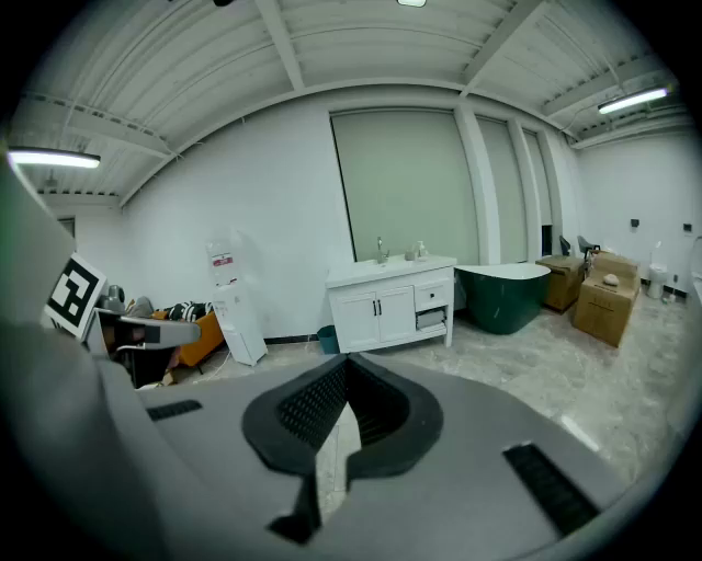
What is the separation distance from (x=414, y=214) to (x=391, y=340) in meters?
1.331

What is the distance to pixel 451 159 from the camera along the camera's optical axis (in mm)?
1589

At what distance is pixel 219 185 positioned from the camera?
1503mm

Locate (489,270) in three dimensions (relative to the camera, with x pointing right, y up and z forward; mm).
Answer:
(1347, 45, 1328)

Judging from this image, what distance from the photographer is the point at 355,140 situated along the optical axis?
156.7 cm

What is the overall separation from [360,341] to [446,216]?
1656 mm

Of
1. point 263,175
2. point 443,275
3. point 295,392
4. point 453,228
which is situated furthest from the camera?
point 453,228

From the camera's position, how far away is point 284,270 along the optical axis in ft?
5.489

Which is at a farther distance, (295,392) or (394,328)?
(394,328)

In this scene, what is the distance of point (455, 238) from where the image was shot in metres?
1.748

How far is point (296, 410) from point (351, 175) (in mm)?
1944

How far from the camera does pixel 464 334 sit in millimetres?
1398

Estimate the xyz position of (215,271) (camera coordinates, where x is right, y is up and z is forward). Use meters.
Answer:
(-1.314, 0.035, 1.349)

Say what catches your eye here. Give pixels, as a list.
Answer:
- dark green bathtub [505,294]

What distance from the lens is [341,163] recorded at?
161.5cm

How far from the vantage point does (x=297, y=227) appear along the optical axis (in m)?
1.600

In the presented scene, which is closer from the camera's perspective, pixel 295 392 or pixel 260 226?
pixel 295 392

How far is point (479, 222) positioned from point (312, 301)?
2.195 metres
